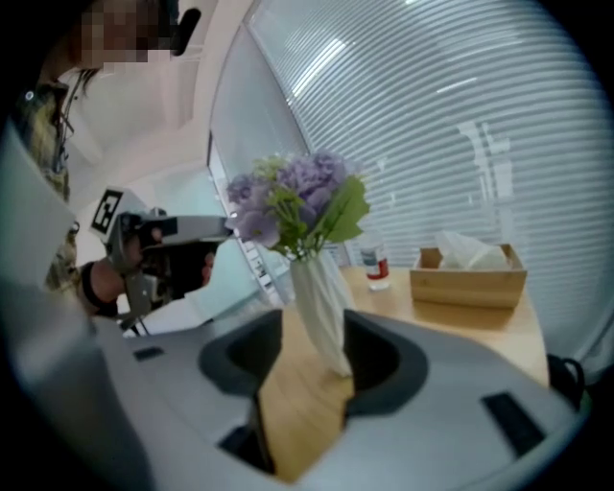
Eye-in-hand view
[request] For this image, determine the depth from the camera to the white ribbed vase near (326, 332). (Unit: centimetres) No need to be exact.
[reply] 15
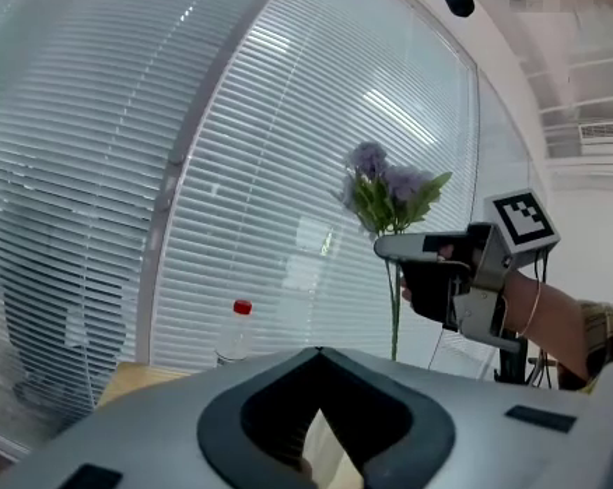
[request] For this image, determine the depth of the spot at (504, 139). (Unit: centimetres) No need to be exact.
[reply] 95
